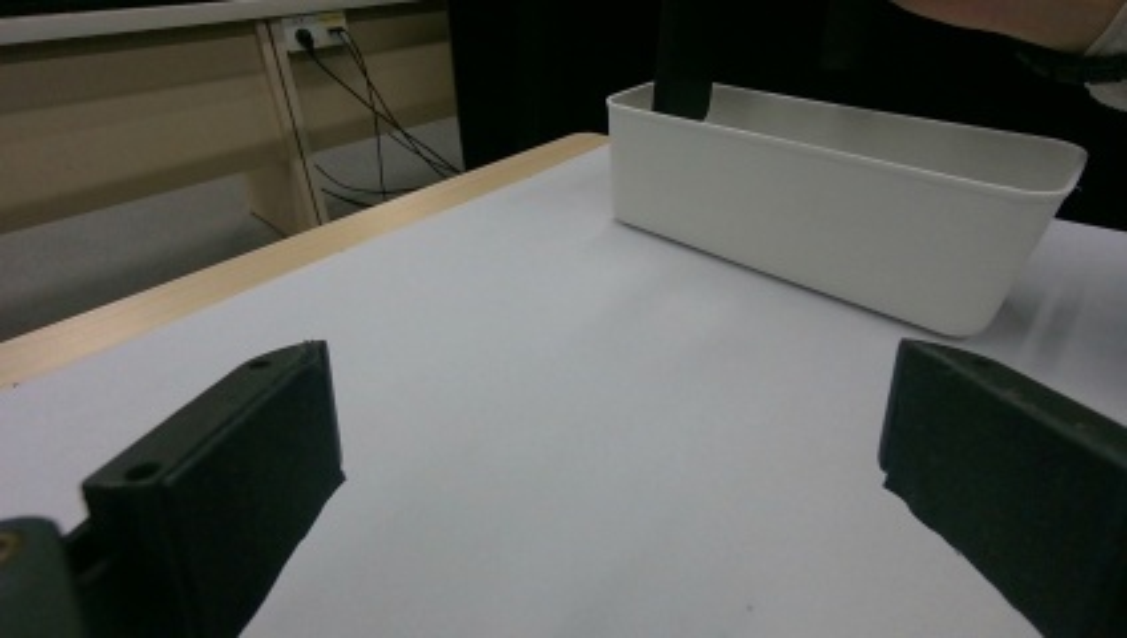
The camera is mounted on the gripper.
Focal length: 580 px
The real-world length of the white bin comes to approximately 0.256 metres.
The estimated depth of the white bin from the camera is 0.316 metres.
